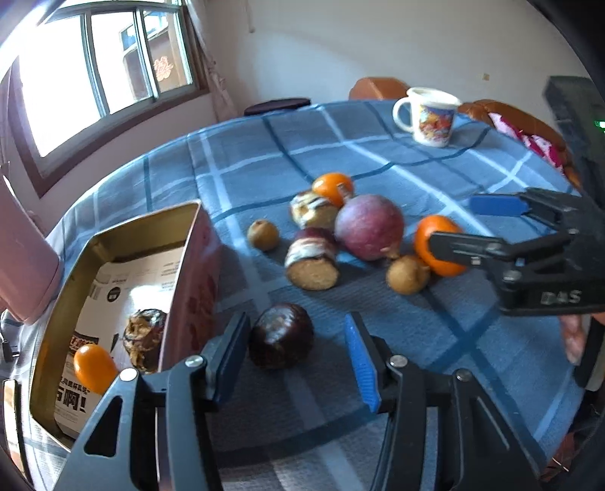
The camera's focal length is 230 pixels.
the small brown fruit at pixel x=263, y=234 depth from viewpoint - 17.7 cm
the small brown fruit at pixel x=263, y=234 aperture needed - 2.6 cm
